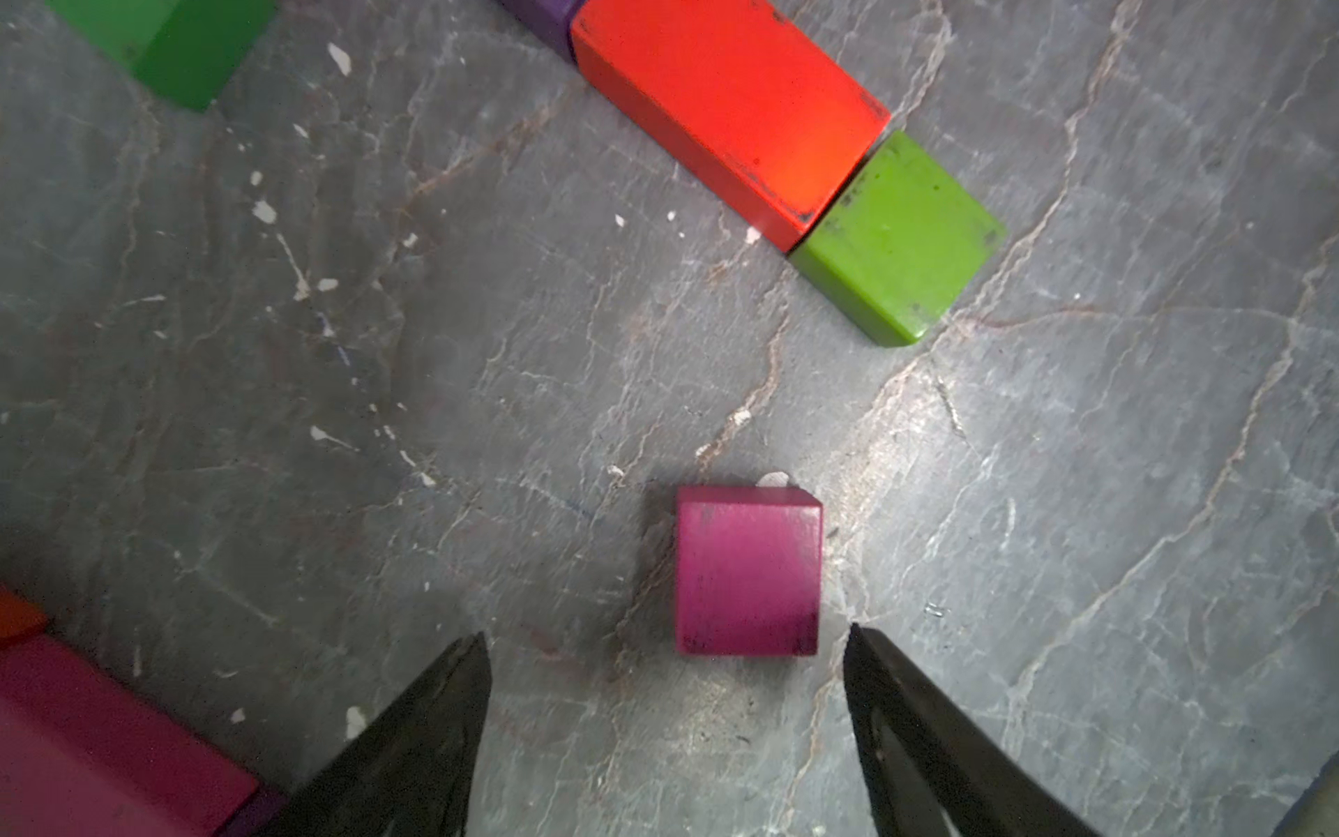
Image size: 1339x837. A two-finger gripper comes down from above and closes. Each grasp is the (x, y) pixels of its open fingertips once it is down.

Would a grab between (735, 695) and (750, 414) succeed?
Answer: Yes

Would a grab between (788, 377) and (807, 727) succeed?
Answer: Yes

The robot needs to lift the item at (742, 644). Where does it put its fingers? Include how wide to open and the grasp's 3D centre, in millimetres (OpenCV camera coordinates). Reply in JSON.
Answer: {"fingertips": [[627, 555], [854, 558]], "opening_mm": 52, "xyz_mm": [17, 34, 108]}

